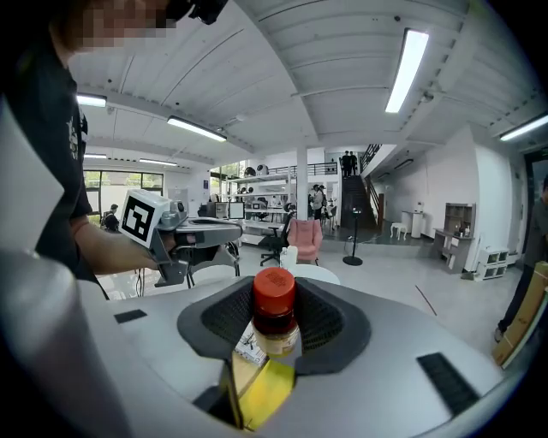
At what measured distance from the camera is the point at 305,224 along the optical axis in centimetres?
269.4

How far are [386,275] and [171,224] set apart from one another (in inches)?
112.79

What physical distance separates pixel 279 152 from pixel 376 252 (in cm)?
363.3

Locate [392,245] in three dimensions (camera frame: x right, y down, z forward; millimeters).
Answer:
(2702, 678, 2371)

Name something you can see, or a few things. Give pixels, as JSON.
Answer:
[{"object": "bottle", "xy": [274, 317]}]

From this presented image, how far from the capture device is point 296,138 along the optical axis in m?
3.135

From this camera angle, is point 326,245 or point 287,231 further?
point 326,245

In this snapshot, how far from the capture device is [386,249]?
7.995 feet

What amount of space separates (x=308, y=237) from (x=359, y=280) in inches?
47.36

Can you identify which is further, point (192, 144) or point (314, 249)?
point (192, 144)

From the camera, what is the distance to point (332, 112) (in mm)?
1923

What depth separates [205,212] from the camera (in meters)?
3.700

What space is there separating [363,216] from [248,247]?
4581 mm

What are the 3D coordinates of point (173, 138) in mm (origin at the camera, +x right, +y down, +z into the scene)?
(-2581, -1974, 2533)

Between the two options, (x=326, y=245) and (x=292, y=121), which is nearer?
(x=292, y=121)

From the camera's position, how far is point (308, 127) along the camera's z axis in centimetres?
229.3

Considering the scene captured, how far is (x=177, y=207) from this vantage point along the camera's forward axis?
0.196 m

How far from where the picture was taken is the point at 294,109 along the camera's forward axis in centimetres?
197.0
